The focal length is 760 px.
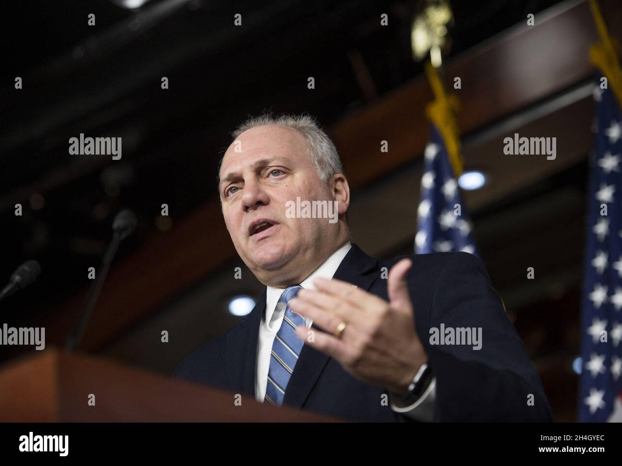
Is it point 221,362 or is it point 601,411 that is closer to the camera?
point 221,362

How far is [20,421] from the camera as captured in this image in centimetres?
92

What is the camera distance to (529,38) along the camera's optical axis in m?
3.90

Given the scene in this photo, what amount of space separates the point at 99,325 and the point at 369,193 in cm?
254

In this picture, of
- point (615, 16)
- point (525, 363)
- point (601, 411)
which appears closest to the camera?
point (525, 363)

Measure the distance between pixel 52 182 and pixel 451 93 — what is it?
2579mm

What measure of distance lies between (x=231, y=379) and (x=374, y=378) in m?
0.69

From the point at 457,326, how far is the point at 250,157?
80 centimetres

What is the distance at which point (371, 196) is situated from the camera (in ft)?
15.4

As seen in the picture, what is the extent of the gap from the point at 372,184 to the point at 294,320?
3046mm

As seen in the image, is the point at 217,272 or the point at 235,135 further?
the point at 217,272

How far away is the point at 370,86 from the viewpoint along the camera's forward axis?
4816 mm

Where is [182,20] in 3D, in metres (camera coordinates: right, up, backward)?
(-0.66, 1.10, -3.92)

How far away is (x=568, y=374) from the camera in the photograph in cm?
692

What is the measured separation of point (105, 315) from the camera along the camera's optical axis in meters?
5.92

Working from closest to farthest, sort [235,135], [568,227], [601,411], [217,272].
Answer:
[235,135] < [601,411] < [217,272] < [568,227]

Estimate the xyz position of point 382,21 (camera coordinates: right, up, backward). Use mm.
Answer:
(414, 1230, -4421)

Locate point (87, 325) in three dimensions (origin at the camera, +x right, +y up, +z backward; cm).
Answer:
(-177, -74, -603)

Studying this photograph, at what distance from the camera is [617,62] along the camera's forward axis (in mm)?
3374

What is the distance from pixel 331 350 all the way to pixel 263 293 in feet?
2.97

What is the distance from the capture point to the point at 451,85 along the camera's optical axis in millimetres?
4280

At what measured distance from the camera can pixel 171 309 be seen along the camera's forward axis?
5.61m

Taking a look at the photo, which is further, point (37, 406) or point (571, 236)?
point (571, 236)
